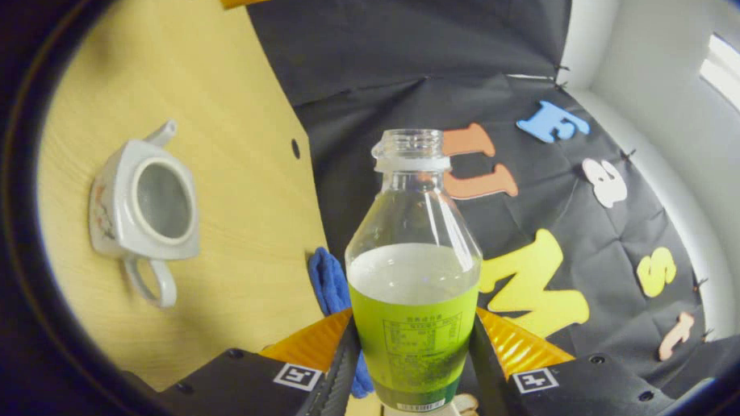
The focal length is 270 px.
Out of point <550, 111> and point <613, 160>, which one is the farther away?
That would be point <550, 111>.
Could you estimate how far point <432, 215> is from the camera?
That's 9.5 cm.
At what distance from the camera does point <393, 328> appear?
Roughly 9.2 cm.
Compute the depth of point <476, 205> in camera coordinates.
The depth is 70.0 cm.
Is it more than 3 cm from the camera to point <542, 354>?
yes
